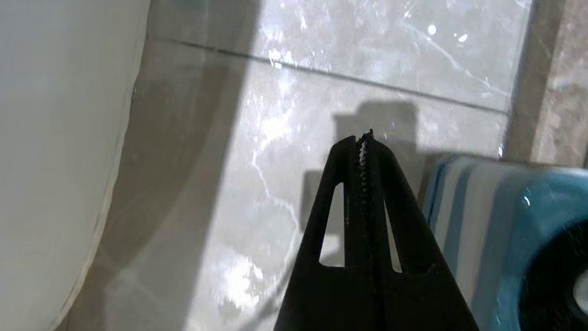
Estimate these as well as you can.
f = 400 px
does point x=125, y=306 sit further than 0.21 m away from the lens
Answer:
yes
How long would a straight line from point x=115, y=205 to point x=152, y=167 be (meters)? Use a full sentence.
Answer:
The vector from point x=115, y=205 to point x=152, y=167 has a length of 0.048 m.
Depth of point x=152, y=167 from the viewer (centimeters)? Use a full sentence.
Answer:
The estimated depth of point x=152, y=167 from the camera is 35.6 cm.
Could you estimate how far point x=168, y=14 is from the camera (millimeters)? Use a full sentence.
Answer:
The estimated depth of point x=168, y=14 from the camera is 349 mm.
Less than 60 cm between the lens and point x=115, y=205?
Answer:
yes
